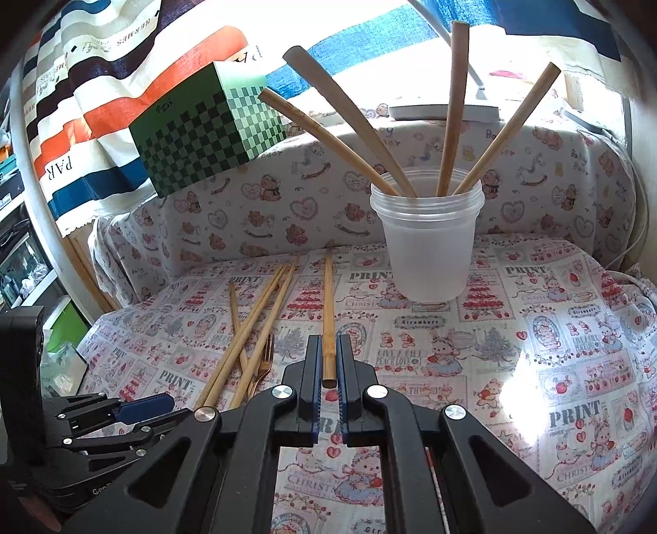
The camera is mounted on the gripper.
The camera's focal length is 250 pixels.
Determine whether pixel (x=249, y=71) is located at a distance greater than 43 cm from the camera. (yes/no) no
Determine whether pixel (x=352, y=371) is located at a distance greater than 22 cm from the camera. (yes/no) no
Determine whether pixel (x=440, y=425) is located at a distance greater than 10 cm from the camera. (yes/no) no
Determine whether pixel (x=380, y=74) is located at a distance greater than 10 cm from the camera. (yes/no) yes
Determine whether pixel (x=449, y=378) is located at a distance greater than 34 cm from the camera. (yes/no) no
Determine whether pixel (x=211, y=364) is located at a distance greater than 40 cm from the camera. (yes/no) no
